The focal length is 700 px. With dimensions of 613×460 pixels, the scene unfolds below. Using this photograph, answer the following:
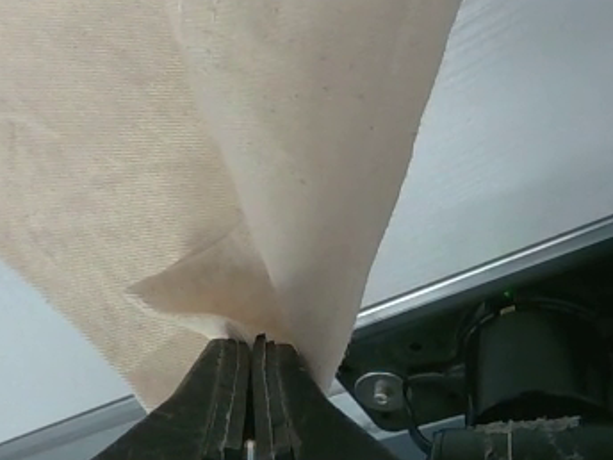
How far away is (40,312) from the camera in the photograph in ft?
1.271

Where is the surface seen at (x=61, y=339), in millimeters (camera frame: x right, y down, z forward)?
(-143, 64, 398)

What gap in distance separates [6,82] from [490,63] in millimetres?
198

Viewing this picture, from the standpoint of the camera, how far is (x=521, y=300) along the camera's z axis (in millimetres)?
312

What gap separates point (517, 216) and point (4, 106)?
225 mm

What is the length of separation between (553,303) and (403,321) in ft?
0.225

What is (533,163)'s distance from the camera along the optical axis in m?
0.285

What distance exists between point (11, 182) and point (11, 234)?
0.098 feet

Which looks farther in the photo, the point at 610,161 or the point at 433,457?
the point at 610,161

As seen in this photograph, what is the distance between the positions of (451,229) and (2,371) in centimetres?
29.4

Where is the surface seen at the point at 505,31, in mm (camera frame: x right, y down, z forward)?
(70, -70, 257)

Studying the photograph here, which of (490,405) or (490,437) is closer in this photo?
(490,437)

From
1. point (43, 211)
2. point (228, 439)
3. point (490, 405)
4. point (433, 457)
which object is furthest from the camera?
point (43, 211)

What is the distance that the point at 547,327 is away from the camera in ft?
0.988

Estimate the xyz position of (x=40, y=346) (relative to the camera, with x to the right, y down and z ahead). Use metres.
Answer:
(-0.159, 0.070, 0.405)

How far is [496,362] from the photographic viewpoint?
29.2 centimetres

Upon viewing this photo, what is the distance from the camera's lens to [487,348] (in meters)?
0.302

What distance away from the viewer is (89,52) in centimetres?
28.2

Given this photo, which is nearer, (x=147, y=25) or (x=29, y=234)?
(x=147, y=25)

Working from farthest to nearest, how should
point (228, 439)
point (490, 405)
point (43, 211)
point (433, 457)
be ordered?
point (43, 211) > point (490, 405) > point (433, 457) > point (228, 439)

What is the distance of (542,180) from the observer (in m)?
0.289

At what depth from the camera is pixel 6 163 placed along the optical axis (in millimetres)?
313

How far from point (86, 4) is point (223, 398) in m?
0.218
